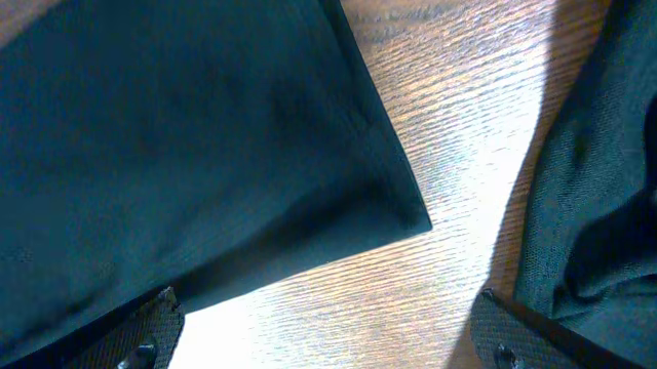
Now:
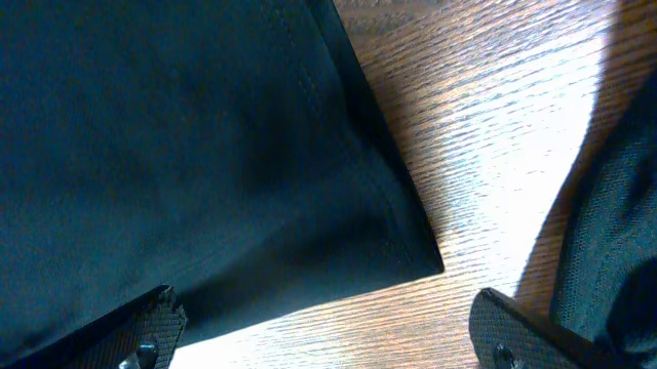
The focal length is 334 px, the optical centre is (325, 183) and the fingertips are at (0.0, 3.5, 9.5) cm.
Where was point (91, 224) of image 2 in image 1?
[140, 198]
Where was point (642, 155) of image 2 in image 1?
[576, 131]
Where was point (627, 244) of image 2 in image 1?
[574, 205]
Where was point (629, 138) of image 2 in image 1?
[568, 119]
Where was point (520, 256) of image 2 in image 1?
[495, 221]
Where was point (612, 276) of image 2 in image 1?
[565, 233]
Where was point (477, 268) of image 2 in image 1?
[461, 232]
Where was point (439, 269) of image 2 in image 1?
[430, 233]
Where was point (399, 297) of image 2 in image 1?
[397, 261]
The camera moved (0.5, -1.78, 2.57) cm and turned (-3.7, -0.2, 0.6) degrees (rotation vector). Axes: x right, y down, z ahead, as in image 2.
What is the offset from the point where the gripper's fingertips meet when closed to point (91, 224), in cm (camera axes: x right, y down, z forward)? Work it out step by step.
In image 1: (140, 198)
Lens distortion: small
With the camera's turn undone = (140, 198) rotated by (3.7, 0.2, -0.6) degrees = (142, 178)
Disparity in x = 142 - 91 = 51 px
Pixels from centre = 142 - 325 = -183 px
Depth = (focal length · move right - pixels from centre · move ahead) / disparity = (334 · 0.5 - (-183) · 2.57) / 51 = (167 - (-470.31)) / 51 = 637.31 / 51 = 12.5 cm
Right of the camera ≈ -8.9 cm
Down from the camera ≈ 1.6 cm
From the fingertips = (right, down, depth) - fingertips = (-8.9, 1.6, 12.5) - (0.0, 3.5, 9.5) = (-8.9, -1.9, 3.0) cm
Would closing now pinch that exact spot? no
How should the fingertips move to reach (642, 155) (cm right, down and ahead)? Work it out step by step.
In image 1: (576, 131)
Lens distortion: small
With the camera's turn undone = (576, 131) rotated by (3.7, 0.2, -0.6) degrees = (580, 106)
Disparity in x = 580 - 642 = -62 px
Pixels from centre = 580 - 325 = 255 px
Depth = (focal length · move right - pixels from centre · move ahead) / disparity = (334 · 0.5 - 255 · 2.57) / (-62) = (167 - 655.35) / (-62) = -488.35 / (-62) = 7.9 cm
Right of the camera = (x - centre x) · depth / focal length = (642 - 325) · 7.9 / 334 = 7.5 cm
Down from the camera = (y - centre y) · depth / focal length = (155 - 183) · 7.9 / 334 = -0.7 cm
From the fingertips = (right, down, depth) - fingertips = (7.5, -0.7, 7.9) - (0.0, 3.5, 9.5) = (7.5, -4.2, -1.6) cm
Would closing now pinch that exact spot? no
